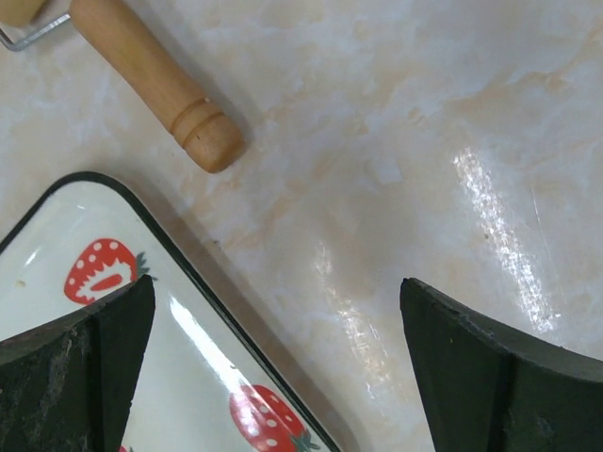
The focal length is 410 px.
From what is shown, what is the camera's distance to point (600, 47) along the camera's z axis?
19.0cm

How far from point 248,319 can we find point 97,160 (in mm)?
137

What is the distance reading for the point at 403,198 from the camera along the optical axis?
216mm

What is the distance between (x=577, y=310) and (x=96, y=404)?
216 millimetres

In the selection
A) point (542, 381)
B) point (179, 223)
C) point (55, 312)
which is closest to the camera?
point (542, 381)

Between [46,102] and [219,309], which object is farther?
[46,102]

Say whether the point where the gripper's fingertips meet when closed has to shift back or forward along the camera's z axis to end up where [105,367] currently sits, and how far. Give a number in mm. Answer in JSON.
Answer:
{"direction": "back", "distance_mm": 44}

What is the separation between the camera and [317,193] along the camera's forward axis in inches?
8.86

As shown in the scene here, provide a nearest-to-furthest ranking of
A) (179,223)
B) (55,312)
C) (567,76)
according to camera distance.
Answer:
(567,76) < (179,223) < (55,312)

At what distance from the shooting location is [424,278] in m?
0.22

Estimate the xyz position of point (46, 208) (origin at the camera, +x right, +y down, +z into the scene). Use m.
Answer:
(-0.157, -0.011, 0.244)

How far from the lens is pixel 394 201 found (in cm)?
21.7

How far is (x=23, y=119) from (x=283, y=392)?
0.24m

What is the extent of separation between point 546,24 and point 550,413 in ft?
0.63

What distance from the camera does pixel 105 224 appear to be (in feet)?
0.82

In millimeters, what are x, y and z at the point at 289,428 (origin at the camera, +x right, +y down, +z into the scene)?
(-7, 120, 238)

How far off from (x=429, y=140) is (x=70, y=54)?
0.725 ft

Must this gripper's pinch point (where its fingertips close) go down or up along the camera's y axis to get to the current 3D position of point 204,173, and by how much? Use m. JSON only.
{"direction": "up", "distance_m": 0.052}

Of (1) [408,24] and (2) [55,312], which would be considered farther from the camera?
(2) [55,312]

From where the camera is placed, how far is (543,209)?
0.666 ft

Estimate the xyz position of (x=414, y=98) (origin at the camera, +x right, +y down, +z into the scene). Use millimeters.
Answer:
(57, -65, 209)

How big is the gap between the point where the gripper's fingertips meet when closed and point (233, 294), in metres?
0.10

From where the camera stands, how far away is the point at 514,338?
0.303 ft

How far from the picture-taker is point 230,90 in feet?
0.75

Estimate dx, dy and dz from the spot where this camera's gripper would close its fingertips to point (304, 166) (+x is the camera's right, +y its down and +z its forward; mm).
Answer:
(11, -54, 76)

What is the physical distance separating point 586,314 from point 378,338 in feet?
0.34
